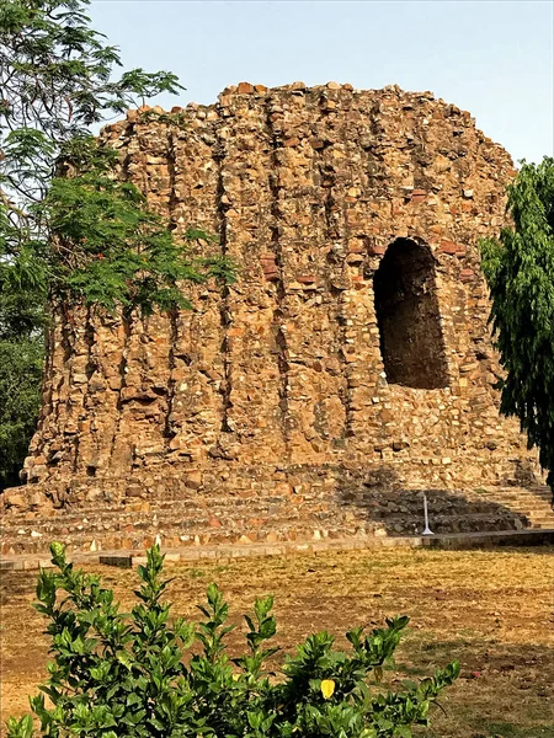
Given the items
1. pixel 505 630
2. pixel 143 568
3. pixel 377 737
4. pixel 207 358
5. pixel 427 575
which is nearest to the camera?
pixel 377 737

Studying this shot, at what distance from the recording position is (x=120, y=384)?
17.5 meters

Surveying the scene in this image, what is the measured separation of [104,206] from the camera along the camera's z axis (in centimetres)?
759

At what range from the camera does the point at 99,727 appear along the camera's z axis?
224 cm

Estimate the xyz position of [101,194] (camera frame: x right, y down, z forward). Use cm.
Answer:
(-153, -152, 758)

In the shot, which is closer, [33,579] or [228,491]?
[33,579]

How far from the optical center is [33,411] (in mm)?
27375

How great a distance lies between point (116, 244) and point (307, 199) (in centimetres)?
1056

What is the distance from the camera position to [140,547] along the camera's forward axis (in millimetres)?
13523

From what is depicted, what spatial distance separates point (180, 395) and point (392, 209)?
592 cm

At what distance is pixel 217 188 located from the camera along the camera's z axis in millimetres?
18188

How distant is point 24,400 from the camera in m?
27.2

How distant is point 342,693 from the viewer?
234 centimetres

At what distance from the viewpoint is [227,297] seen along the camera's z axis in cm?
1741

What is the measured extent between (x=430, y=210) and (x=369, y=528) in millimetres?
7803

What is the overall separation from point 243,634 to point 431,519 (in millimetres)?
7819

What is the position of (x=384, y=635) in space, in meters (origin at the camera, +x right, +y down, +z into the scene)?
(0.29, 0.71, 2.31)

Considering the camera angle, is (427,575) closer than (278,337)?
Yes

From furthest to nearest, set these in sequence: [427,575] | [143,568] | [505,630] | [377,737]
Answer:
[427,575] > [505,630] > [143,568] > [377,737]

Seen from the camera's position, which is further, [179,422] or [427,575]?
[179,422]

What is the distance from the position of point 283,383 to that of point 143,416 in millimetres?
2838

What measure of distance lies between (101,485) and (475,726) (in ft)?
40.4

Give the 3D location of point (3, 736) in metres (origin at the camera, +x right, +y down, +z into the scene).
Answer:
(-1.52, 2.03, 4.82)
